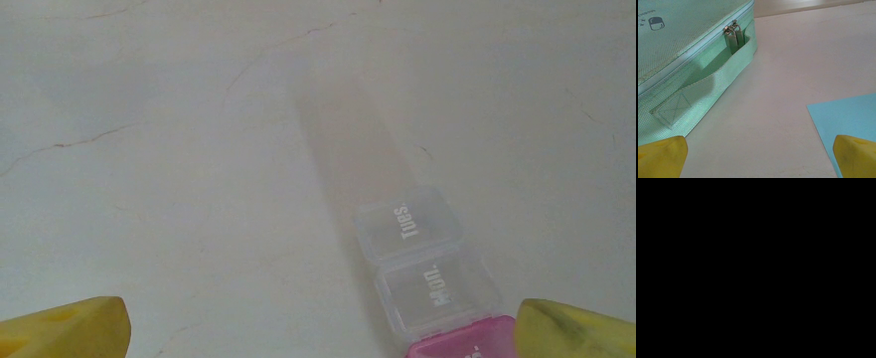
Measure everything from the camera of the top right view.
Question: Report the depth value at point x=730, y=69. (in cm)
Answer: 19.0 cm.

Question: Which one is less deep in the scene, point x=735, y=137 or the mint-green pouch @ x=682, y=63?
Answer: The mint-green pouch @ x=682, y=63.

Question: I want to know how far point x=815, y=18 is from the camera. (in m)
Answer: 0.346 m.

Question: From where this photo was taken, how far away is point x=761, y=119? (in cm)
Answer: 18.3 cm.

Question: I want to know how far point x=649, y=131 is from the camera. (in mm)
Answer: 136 mm.

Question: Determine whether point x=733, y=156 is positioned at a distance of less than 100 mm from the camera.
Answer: No.

